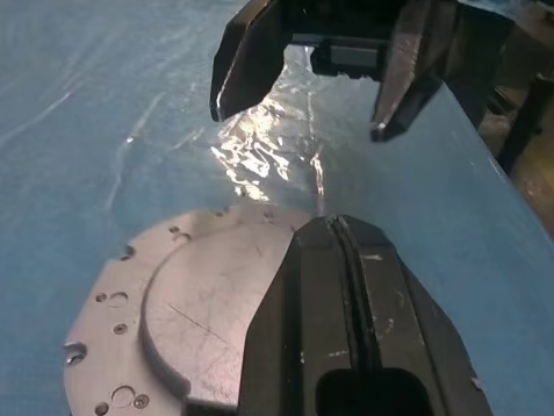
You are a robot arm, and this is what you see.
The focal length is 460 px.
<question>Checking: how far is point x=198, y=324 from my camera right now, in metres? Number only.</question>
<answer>0.121</answer>
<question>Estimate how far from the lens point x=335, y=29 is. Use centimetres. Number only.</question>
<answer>17.6</answer>
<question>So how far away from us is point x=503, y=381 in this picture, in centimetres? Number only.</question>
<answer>17.6</answer>
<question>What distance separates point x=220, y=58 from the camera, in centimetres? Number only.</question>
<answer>14.9</answer>
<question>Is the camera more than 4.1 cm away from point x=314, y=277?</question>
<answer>Yes.</answer>
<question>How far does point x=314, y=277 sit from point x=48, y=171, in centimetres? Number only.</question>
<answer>20.4</answer>
